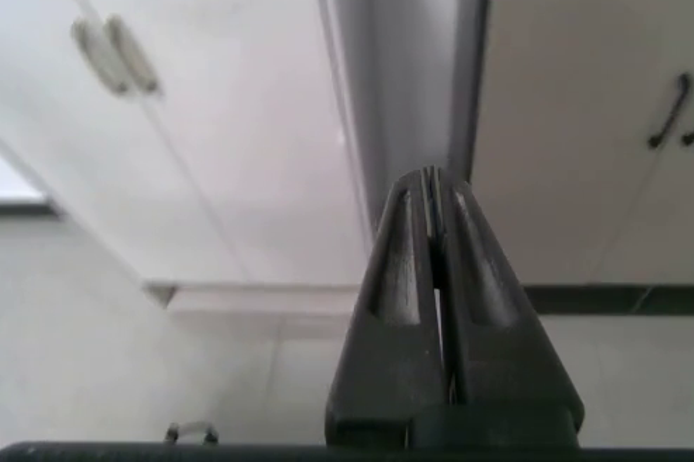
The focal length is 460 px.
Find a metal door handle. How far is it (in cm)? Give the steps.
Location: (122, 40)
Opposite edges: (108, 18), (154, 91)
Apparent span = √((154 - 108)² + (91 - 18)²) = 86 px
Real span ≈ 11.6 cm
Distance = focal length × real span / apparent span = 460 × 11.6 / 86 = 62.0 cm
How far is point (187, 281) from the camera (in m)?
1.14
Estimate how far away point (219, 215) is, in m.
1.00
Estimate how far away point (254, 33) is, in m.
0.59
